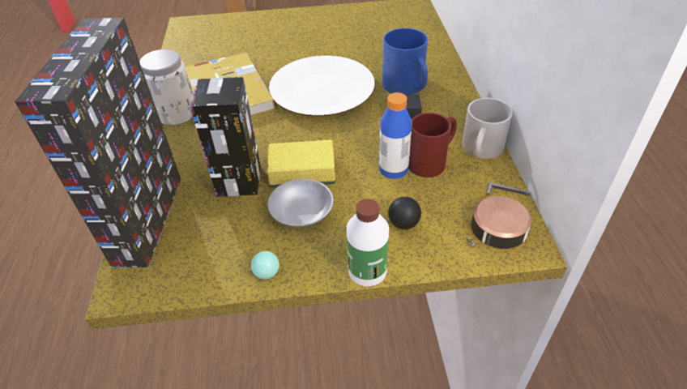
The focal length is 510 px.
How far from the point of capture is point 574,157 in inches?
27.37

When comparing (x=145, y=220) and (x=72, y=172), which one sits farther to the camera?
(x=145, y=220)

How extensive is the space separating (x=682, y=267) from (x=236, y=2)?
2.366m

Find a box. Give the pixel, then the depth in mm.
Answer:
(104, 138), 641 mm

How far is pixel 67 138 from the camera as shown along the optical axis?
594mm

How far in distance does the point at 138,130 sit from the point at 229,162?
0.477 ft

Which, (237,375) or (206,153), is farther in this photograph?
(237,375)

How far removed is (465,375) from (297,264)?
83.4cm

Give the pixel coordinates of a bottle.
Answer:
[394, 138]

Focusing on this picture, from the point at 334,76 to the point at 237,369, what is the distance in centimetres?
103.1

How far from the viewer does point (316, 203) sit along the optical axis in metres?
0.846

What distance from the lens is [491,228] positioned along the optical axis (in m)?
0.755

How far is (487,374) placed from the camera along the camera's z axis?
119.0 centimetres

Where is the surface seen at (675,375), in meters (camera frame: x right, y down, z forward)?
(1.027, 0.560, 1.593)

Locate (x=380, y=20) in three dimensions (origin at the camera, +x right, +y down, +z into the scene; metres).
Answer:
(0.093, -0.437, 1.294)

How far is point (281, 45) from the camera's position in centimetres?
122.2

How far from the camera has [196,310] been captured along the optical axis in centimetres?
72.5

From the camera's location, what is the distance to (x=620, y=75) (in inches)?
22.68

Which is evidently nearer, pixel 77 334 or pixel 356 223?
pixel 356 223

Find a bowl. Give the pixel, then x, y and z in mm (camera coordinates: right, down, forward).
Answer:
(300, 203), at (-70, 14, 848)

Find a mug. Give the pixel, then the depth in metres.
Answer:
(430, 147), 0.840 metres
